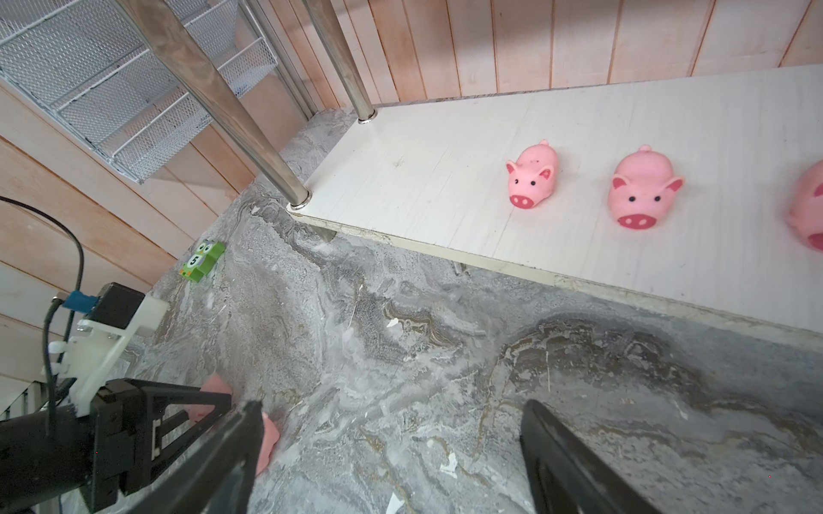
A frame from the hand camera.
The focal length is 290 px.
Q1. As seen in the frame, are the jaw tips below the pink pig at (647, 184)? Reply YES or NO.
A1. YES.

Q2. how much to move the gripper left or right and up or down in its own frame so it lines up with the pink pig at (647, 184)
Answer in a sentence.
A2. The in-plane displacement from the gripper axis to the pink pig at (647, 184) amounts to 0.147 m right and 0.046 m up.

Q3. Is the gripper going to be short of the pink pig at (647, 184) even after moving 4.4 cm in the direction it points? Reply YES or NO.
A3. YES.

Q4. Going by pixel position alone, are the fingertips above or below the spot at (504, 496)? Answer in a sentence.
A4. In the shot, the fingertips are above the spot at (504, 496).

